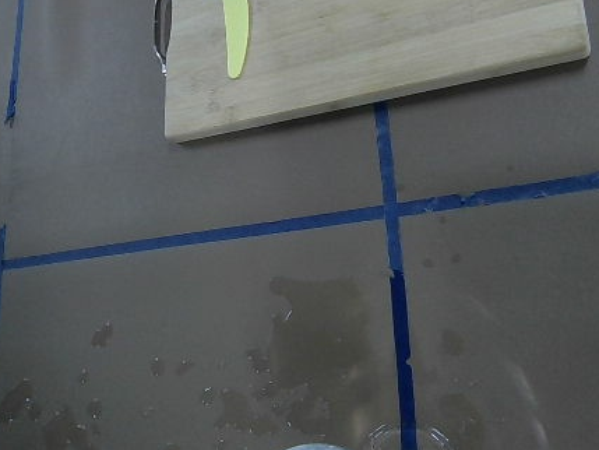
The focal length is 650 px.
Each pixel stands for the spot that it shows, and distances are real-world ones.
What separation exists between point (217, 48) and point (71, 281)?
0.248 metres

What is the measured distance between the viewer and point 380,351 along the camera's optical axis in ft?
1.468

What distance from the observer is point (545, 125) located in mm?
425

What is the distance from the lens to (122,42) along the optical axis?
1.993ft

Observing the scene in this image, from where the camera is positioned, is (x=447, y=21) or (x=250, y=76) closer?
(x=447, y=21)

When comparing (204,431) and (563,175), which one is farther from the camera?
(204,431)

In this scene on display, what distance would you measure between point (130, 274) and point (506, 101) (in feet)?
1.090

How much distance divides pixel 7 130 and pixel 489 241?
50.0 cm

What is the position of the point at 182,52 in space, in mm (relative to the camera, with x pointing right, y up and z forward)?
(-102, 150, 550)

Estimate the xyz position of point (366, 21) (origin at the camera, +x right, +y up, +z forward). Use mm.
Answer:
(50, 152, 477)

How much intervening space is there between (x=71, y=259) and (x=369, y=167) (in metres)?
0.293

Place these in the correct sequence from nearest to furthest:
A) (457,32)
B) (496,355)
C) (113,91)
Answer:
1. (496,355)
2. (457,32)
3. (113,91)

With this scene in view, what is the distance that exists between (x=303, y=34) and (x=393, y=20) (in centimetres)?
7.2

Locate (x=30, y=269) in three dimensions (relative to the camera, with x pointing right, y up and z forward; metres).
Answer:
(-0.257, -0.042, 0.608)

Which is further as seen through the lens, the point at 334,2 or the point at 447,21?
the point at 334,2

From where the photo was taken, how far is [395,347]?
1.456 feet

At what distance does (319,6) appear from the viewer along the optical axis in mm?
497

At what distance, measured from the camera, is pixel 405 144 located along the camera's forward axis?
465mm

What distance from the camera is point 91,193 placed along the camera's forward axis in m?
0.590

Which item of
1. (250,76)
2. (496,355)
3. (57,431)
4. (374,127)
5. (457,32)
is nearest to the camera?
(496,355)

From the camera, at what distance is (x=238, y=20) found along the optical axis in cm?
52.6

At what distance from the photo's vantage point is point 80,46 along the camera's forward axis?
2.076ft

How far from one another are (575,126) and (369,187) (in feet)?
0.464
